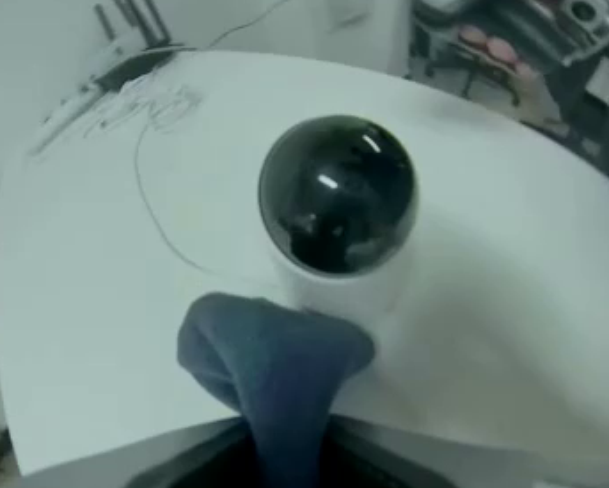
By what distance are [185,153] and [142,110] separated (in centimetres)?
20.7

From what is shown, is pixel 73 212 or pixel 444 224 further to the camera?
pixel 73 212

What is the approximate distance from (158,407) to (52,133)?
72.4cm

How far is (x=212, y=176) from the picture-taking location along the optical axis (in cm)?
26.8

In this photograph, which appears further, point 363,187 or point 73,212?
point 73,212

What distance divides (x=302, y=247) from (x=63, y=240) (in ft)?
1.100

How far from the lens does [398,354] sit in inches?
6.07

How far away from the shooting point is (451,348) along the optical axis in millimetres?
152

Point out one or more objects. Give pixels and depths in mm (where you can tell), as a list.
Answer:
- dark blue cloth [277, 364]
- glossy black dome [338, 194]: 87 mm

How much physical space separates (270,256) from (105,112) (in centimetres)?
51.6

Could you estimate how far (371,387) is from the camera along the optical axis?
14.5cm

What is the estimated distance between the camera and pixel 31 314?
0.200m

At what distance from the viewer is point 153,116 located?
1.234ft

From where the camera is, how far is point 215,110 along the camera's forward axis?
347mm

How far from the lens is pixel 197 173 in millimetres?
275

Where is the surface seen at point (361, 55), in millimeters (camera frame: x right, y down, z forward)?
(276, -874, 1143)

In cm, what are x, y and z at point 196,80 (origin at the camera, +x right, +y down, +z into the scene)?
(-18.4, -30.0, 42.9)
